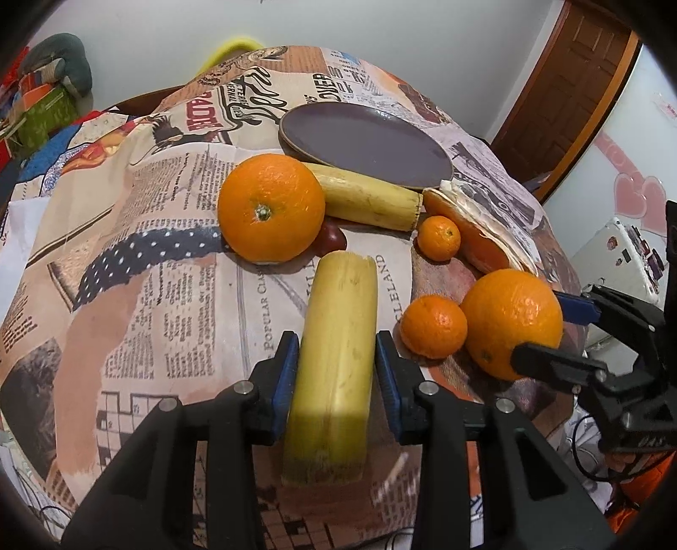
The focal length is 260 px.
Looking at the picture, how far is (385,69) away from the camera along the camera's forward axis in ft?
4.081

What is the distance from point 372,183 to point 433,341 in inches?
4.51

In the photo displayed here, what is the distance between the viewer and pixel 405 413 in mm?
70

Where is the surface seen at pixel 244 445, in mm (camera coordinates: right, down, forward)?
(-25, 45, 53)

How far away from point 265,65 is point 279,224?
1.563ft

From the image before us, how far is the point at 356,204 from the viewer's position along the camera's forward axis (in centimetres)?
17.2

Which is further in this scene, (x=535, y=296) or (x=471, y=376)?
(x=471, y=376)

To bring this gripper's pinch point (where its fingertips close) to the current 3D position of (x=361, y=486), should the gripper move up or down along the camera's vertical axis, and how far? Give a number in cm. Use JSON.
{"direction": "down", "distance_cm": 6.7}

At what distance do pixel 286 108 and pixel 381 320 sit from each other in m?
0.323

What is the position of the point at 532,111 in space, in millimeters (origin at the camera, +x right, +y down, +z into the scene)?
(1573, -1311, 1361)

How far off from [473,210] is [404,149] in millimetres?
130

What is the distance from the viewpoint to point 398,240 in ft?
0.620

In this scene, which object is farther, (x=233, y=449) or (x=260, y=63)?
(x=260, y=63)

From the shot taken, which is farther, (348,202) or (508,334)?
(348,202)

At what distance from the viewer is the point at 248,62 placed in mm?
412

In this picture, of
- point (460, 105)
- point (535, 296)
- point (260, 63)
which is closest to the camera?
point (535, 296)

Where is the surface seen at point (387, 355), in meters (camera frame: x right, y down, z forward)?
(0.019, 0.032, 0.098)

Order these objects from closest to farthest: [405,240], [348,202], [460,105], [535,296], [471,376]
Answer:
1. [535,296]
2. [471,376]
3. [348,202]
4. [405,240]
5. [460,105]

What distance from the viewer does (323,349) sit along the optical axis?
100 mm

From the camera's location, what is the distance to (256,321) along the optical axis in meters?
0.126

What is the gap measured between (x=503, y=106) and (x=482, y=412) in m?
2.594

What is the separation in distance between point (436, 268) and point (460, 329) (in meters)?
0.068

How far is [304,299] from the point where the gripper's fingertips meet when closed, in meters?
0.029

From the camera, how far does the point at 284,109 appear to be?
0.306 meters

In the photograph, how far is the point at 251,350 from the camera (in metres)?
0.117

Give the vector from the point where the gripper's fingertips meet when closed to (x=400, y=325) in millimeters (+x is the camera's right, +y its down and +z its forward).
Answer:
(32, -7, 4)

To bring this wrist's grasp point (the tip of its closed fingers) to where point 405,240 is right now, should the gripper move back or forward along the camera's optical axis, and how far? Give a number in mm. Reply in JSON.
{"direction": "forward", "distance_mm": 61}
